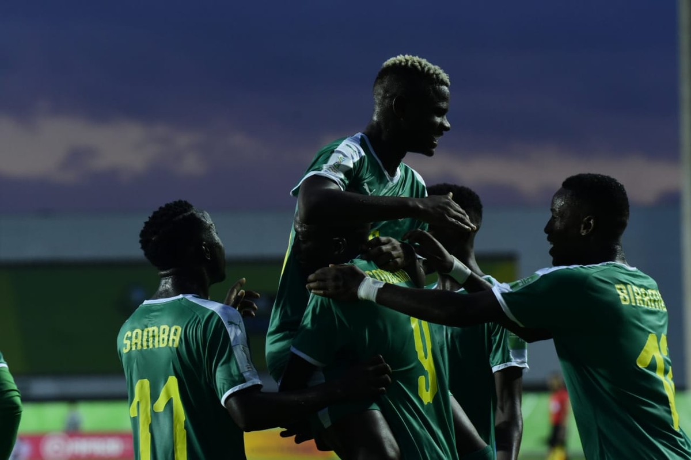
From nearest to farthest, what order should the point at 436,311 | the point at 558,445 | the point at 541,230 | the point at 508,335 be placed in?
the point at 436,311
the point at 508,335
the point at 558,445
the point at 541,230

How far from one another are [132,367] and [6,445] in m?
1.66

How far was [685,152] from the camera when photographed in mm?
58000

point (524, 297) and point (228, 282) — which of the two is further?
point (228, 282)

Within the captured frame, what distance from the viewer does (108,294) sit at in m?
71.5

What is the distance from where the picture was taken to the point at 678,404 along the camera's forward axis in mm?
32500

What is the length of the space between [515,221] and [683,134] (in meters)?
10.8

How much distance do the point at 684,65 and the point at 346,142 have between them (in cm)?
4784

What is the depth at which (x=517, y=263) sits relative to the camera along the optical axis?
67000 millimetres

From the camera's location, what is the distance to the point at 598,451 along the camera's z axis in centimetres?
970

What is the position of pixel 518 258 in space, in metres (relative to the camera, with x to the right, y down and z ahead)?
(5.79, 0.95, 67.00)

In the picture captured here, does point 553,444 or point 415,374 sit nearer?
point 415,374

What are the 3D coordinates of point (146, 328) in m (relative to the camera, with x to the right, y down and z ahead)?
(-0.96, 0.48, 9.66)

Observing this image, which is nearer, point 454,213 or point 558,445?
point 454,213

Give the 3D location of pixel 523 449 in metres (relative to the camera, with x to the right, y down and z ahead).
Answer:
(3.18, 3.95, 35.91)

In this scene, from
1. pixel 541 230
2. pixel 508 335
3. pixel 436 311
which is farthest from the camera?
pixel 541 230

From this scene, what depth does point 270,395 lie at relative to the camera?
9133mm

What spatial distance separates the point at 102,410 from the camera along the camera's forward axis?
116ft

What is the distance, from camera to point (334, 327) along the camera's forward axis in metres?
9.26

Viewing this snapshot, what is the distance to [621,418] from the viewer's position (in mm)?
9531

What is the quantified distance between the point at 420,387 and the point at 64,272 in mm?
63432

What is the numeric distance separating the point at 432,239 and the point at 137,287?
6124cm

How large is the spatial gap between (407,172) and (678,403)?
22390 millimetres
